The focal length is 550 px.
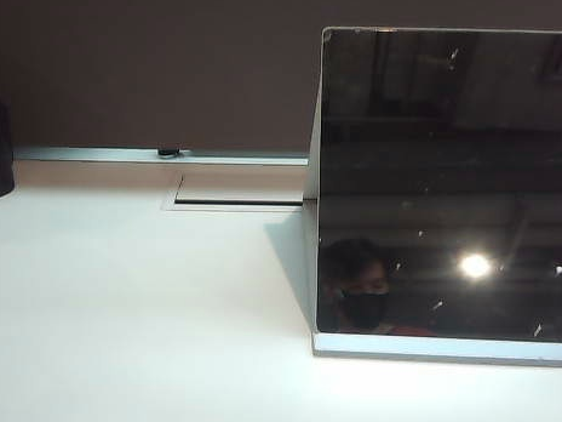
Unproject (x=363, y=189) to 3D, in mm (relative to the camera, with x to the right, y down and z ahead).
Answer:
(61, -15, 409)

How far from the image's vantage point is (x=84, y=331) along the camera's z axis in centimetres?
38.5

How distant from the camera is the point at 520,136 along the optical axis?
0.419m

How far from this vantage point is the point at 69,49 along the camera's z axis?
65.7cm

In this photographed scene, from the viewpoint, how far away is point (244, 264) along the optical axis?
0.483 meters

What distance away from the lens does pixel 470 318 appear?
15.36 inches

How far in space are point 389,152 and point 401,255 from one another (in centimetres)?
7.7

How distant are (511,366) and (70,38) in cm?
57.9

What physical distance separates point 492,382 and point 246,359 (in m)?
0.159

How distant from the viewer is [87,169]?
69.4 cm

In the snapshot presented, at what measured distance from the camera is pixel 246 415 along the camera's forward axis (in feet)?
1.040

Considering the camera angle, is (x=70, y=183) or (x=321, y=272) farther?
(x=70, y=183)

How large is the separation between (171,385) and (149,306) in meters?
0.092

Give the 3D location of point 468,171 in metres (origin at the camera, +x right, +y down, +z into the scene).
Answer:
(0.137, -0.028, 0.414)

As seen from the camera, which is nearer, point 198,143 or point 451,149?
point 451,149

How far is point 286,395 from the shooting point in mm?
334

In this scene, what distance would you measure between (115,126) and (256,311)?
396 millimetres

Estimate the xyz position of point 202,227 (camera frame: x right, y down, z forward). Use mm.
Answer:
(-79, 16, 549)

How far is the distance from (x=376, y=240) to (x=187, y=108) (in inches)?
15.07

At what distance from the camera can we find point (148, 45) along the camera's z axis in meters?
0.659

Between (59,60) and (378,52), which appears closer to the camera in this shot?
(378,52)
